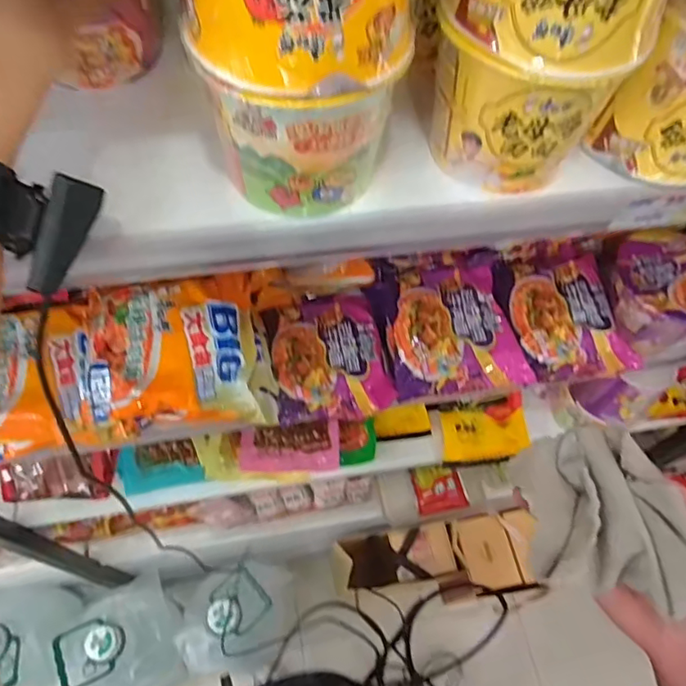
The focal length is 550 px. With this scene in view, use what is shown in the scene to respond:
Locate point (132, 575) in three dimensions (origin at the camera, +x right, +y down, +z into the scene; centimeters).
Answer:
(-44.2, 48.6, 114.6)

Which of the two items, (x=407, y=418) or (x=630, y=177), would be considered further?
(x=407, y=418)

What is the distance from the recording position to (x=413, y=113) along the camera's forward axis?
0.459m

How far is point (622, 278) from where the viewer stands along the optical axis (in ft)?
2.056

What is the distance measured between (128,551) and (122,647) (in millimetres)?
177

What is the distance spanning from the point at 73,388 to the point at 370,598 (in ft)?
2.507

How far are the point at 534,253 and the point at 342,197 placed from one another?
0.390m

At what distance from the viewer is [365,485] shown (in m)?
1.120

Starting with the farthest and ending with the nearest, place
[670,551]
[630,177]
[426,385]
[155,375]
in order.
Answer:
[426,385]
[155,375]
[630,177]
[670,551]

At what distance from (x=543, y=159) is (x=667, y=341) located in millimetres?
375

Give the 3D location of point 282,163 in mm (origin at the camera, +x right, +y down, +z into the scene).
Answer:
(-38, -112, 341)

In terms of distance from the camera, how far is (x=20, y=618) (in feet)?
3.532

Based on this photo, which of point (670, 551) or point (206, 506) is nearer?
point (670, 551)

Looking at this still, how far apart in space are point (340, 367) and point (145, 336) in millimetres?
210

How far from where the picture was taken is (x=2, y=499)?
2.718 ft

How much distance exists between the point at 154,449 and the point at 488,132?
0.713m

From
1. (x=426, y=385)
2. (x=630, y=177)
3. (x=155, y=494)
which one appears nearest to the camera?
(x=630, y=177)

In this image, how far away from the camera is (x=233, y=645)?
1065 mm

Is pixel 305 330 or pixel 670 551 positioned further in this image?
pixel 305 330

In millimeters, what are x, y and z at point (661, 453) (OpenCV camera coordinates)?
(688, 238, 1181)

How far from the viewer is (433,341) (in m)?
0.605

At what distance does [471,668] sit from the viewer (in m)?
1.453

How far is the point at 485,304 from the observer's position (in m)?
0.639
